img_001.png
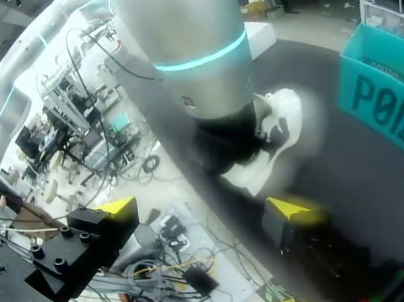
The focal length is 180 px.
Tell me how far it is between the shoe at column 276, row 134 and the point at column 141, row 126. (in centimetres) 209cm
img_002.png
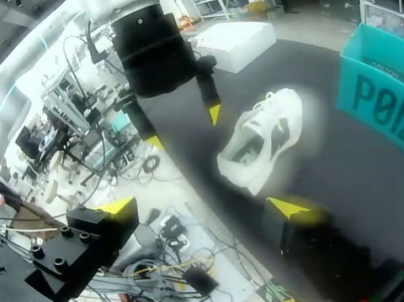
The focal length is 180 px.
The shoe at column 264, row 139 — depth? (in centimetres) 31cm
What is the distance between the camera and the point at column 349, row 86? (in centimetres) 28cm
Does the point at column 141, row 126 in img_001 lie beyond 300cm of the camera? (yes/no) No
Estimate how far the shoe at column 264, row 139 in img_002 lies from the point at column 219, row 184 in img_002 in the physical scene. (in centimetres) 15cm
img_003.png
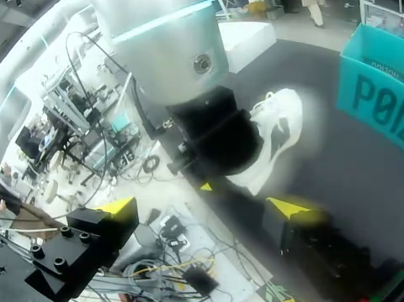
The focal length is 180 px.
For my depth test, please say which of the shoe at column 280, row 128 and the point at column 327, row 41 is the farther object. The point at column 327, row 41
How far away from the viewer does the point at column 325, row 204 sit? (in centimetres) 27cm
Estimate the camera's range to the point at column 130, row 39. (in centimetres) 10cm
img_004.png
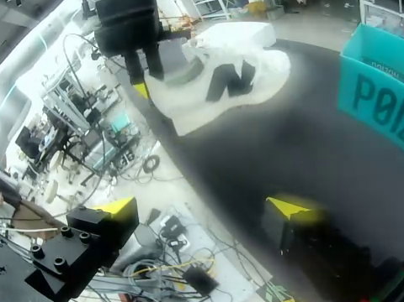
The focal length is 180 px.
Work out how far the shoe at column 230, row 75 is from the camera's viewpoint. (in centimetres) 27cm
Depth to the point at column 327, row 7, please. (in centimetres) 212cm
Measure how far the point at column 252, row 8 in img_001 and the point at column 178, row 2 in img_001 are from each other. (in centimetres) 354cm
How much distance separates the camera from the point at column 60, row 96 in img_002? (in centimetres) 152cm
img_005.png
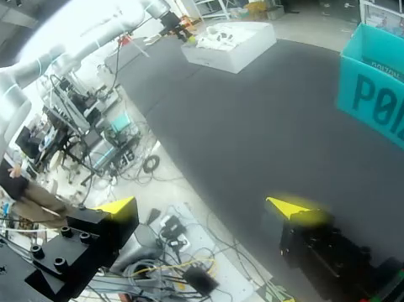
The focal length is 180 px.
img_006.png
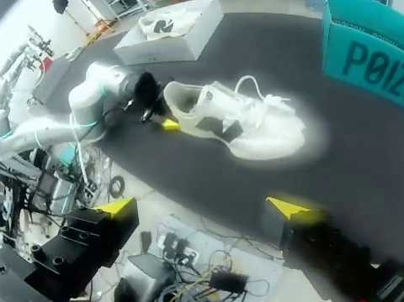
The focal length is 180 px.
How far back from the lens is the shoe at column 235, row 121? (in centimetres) 30cm
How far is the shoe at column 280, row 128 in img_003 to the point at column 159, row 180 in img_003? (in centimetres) 136cm
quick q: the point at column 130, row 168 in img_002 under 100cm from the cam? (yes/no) No
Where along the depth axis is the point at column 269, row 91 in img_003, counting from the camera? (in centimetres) 49cm
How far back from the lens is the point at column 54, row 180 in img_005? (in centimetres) 164cm
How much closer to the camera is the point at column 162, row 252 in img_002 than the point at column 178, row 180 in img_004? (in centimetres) 45cm
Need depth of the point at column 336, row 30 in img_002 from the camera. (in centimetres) 165cm
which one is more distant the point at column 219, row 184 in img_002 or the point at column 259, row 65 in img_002 The point at column 259, row 65 in img_002
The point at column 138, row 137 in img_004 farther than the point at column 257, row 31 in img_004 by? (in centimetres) 147cm
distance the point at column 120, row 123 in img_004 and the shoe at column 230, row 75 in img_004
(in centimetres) 223cm
